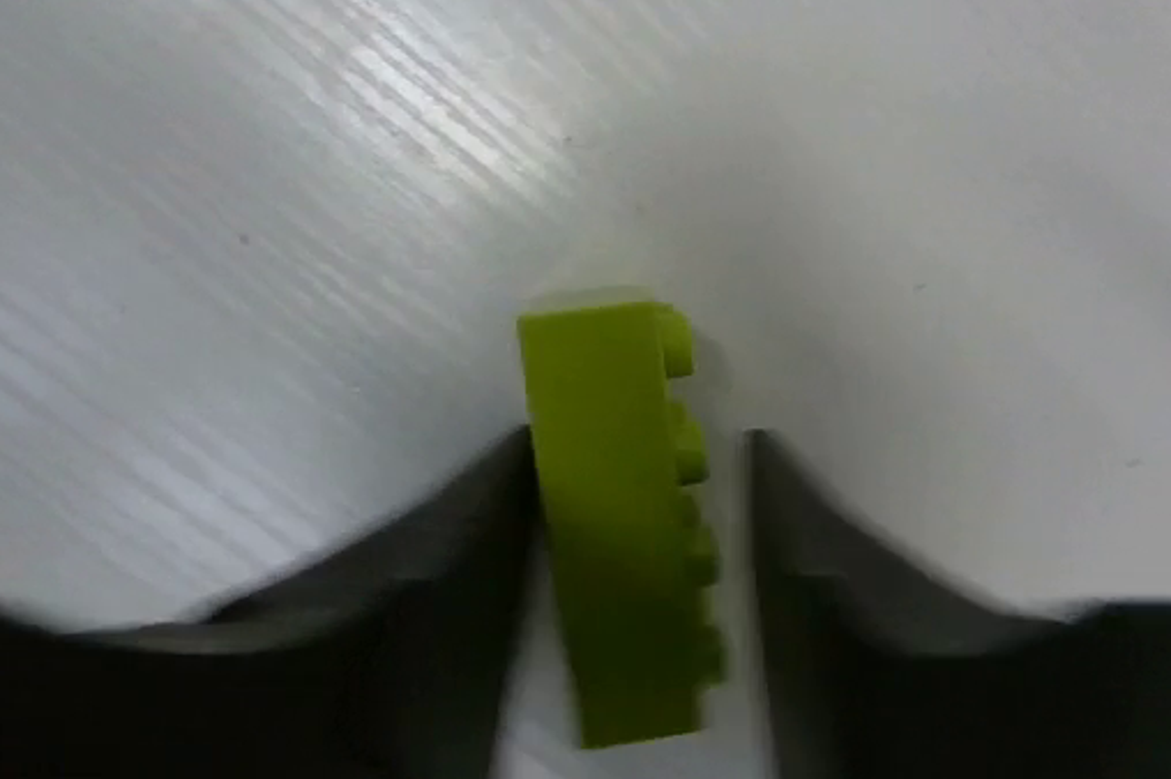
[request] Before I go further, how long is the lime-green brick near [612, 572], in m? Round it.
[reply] 0.06 m
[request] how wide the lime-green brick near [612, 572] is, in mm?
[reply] 22 mm
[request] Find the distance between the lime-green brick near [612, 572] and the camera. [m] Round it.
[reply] 0.13 m
